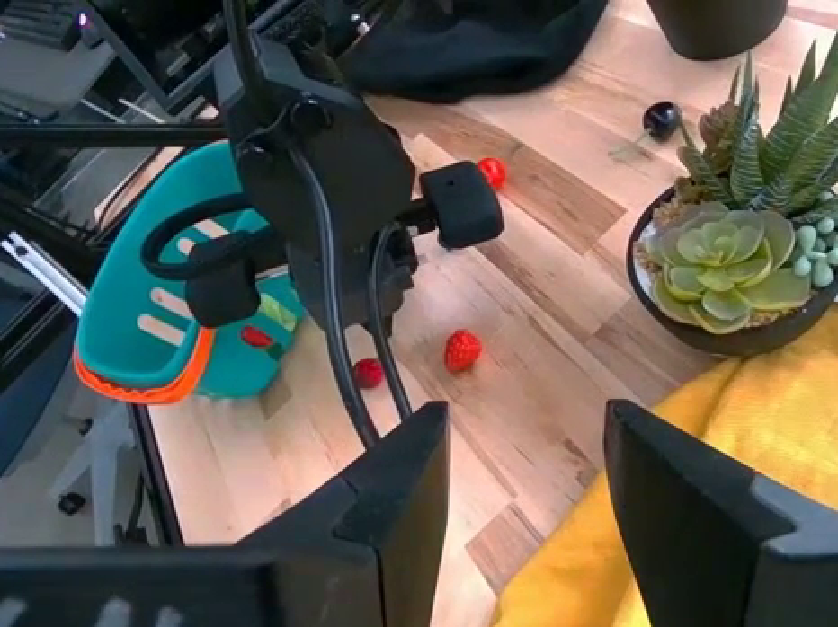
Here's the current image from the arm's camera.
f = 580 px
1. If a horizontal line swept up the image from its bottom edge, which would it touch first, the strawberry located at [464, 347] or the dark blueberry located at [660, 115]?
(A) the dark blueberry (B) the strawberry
B
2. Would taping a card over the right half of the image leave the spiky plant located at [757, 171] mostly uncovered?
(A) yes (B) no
B
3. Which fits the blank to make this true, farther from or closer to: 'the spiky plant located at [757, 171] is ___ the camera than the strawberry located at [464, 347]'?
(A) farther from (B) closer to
B
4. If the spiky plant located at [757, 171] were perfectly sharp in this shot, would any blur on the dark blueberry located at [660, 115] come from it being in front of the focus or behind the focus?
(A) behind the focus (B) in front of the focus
A
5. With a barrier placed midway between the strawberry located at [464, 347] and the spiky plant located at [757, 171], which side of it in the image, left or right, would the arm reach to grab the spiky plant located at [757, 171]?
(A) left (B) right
B
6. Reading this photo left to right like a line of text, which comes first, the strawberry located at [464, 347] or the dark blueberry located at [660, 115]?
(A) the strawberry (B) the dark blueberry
A
